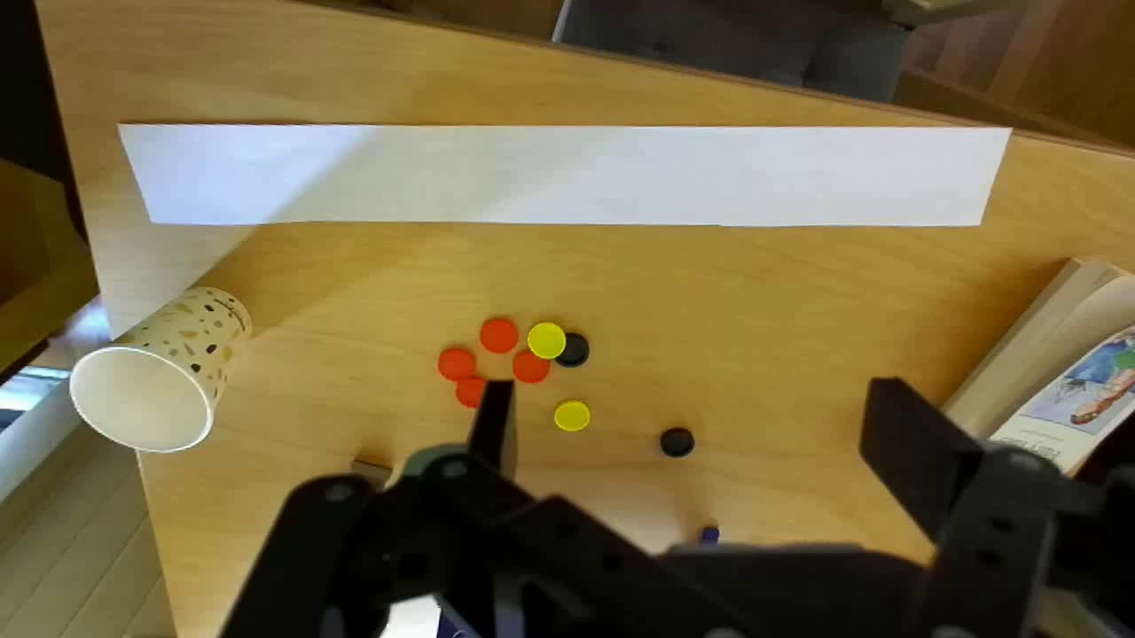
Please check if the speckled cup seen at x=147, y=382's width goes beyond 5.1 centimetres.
Yes
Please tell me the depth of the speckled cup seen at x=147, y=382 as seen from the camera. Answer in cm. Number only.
47.5
